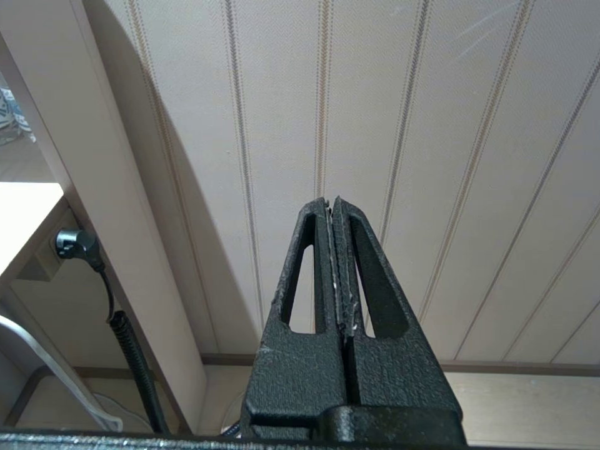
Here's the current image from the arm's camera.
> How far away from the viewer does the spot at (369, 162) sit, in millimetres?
609 millimetres
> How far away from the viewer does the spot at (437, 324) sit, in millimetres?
854 millimetres
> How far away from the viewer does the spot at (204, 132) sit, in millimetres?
597 millimetres
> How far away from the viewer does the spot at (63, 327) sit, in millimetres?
933 millimetres
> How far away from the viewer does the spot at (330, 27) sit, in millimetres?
488 millimetres
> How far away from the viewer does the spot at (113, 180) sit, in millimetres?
543 millimetres
